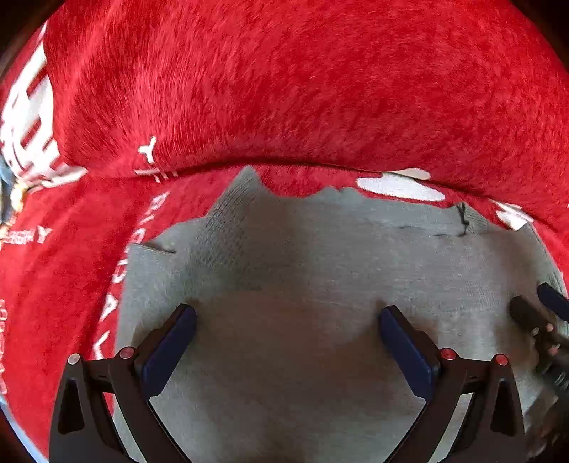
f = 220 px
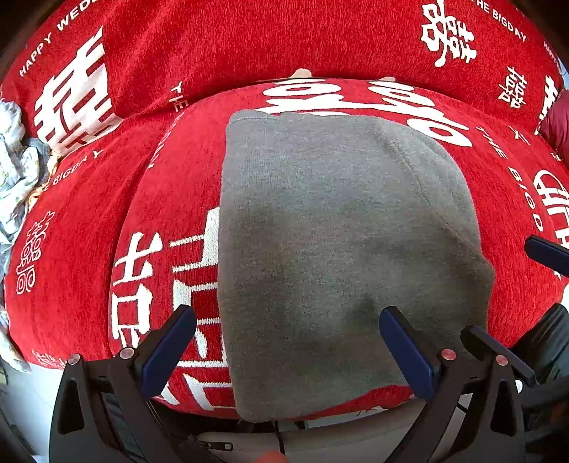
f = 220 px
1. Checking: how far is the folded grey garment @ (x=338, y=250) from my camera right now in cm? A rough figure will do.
13
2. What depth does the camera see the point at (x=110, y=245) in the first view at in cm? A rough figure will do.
17
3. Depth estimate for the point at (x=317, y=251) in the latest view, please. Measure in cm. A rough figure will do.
13
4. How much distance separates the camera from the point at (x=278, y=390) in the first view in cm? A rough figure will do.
9
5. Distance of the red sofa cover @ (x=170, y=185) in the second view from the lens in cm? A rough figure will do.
23
